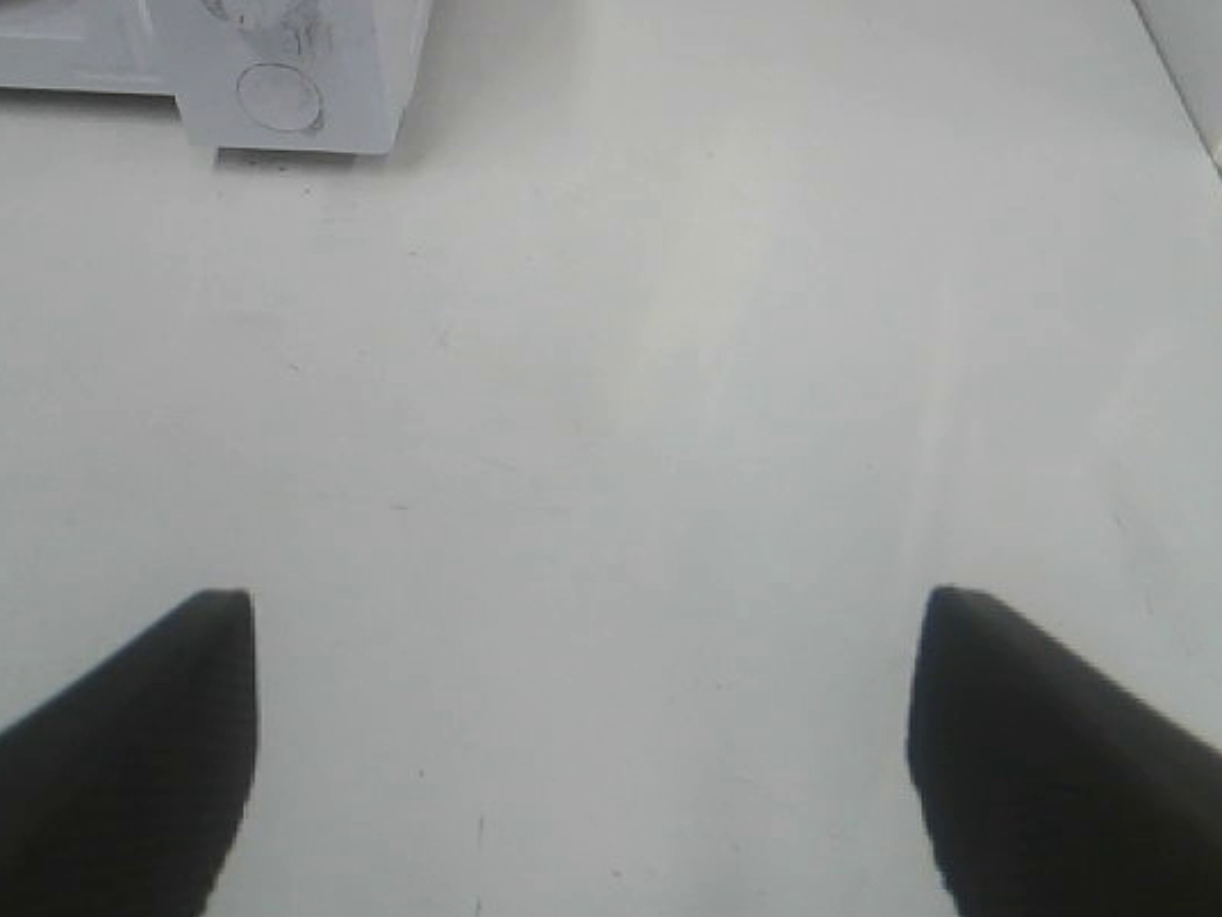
The width across the round button seen at (278, 94) works out to 3.5 cm.
In this image, the depth of the round button seen at (278, 94) is roughly 49.1 cm.
